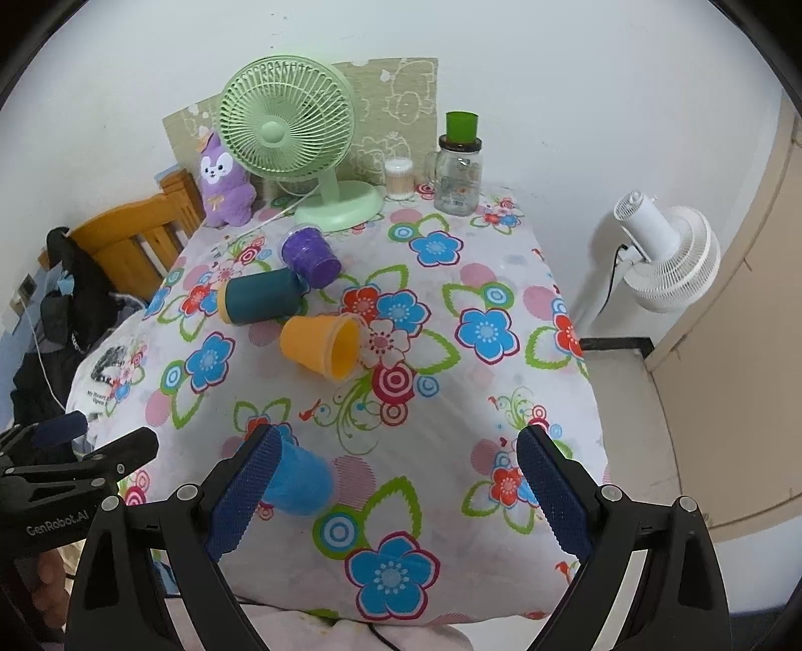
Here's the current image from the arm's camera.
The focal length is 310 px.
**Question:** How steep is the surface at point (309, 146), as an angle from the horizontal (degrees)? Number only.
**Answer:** 74

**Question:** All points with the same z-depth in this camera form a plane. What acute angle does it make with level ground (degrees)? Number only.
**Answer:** 38

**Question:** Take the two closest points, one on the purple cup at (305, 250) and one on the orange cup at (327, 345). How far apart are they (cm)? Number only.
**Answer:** 8.5

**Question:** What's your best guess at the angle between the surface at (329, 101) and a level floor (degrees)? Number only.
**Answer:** 86

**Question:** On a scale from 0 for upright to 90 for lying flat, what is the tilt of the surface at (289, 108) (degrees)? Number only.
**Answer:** 10

